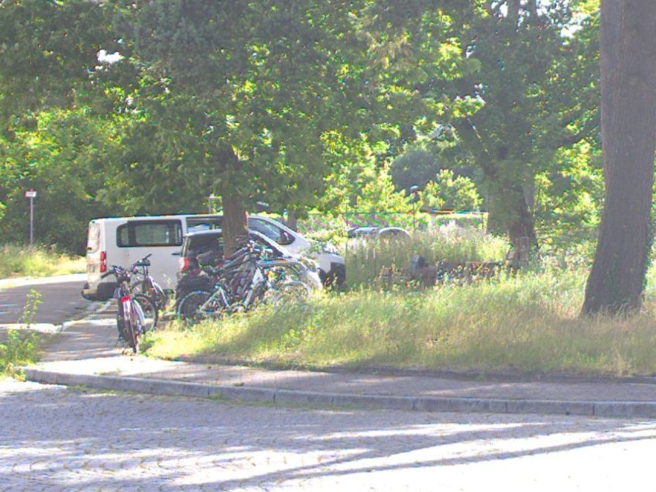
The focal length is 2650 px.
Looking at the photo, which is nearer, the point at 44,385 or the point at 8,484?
the point at 8,484

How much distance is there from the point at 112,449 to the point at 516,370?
7.79m

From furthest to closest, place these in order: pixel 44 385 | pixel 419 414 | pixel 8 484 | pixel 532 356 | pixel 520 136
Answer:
pixel 520 136 → pixel 44 385 → pixel 532 356 → pixel 419 414 → pixel 8 484

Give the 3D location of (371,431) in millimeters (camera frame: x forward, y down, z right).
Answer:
(19097, 1325, 310)

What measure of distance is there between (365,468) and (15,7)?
28477mm

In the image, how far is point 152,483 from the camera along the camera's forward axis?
15485mm

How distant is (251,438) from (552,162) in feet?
158

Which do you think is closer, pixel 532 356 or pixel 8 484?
pixel 8 484

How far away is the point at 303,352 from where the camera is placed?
2771 centimetres

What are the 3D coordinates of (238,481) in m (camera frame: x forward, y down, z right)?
(15.46, 1.36, -0.52)

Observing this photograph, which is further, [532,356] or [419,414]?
[532,356]

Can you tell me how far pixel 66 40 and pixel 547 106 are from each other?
28.0 metres

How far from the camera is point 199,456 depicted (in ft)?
55.9

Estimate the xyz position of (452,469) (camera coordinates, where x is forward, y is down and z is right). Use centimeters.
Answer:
(1616, 135, 76)

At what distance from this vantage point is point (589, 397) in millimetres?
22546

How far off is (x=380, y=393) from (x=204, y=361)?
5.61 m

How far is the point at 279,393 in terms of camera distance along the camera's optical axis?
24.4 metres

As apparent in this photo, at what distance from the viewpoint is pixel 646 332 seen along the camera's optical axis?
2894 cm

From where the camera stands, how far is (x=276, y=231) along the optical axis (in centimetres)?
4483

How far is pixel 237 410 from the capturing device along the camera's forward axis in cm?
2261

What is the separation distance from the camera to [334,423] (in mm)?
20338

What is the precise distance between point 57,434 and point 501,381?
620cm

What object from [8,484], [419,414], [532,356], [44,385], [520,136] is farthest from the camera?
[520,136]
